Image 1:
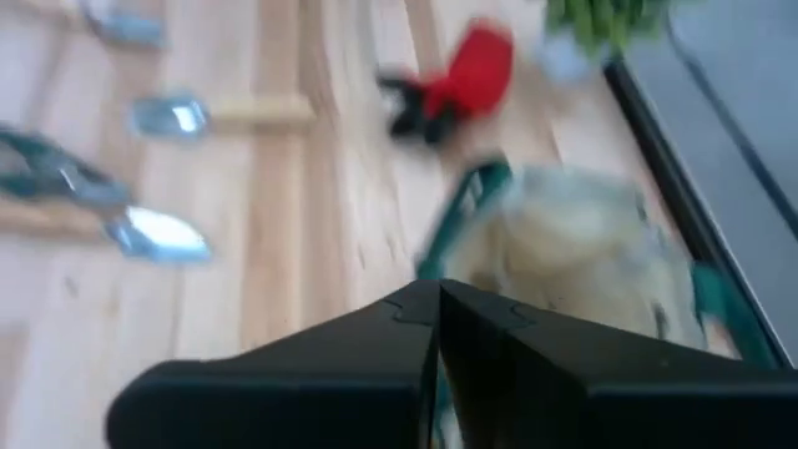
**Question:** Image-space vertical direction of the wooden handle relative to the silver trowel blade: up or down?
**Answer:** up

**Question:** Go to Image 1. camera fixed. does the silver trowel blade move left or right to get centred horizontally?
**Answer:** right

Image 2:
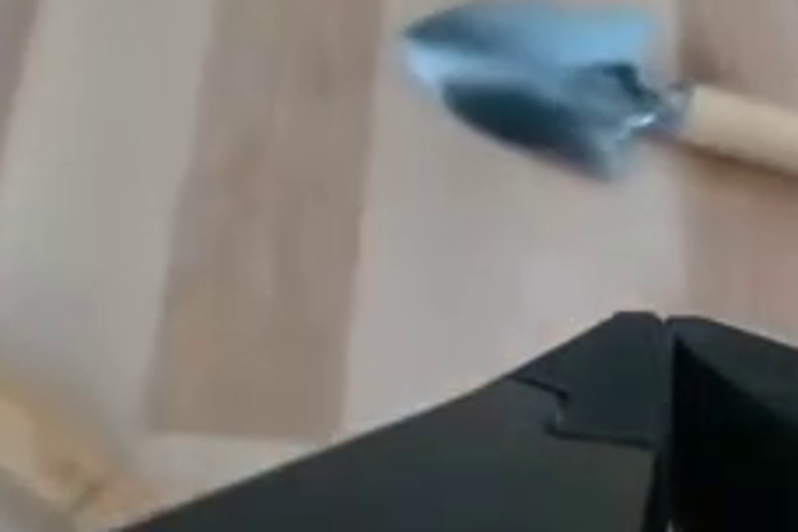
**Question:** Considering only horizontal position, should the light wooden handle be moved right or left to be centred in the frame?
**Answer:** left

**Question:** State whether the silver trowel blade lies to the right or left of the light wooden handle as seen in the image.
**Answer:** left

